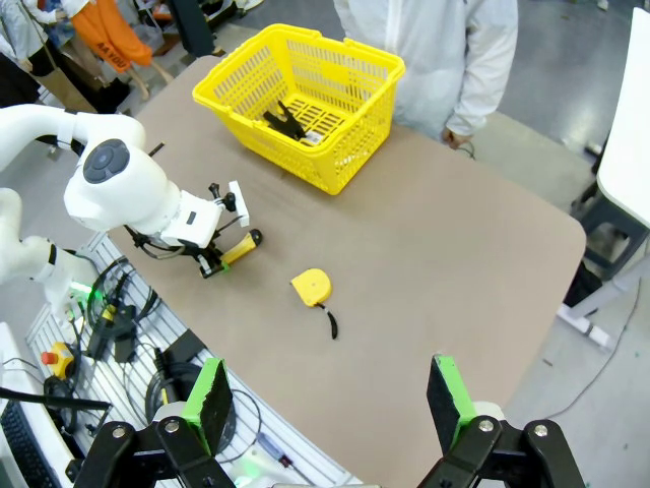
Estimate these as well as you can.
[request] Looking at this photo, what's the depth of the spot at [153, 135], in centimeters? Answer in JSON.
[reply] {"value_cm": 92.0}
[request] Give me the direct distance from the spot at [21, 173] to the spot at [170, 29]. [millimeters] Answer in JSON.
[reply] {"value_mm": 2053}
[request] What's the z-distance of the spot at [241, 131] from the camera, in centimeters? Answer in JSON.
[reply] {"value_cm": 69.3}
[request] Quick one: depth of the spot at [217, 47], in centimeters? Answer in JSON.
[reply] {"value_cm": 260.1}
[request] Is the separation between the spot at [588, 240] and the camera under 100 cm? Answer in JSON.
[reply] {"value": false}
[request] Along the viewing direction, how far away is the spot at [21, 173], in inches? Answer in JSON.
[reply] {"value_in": 106.0}
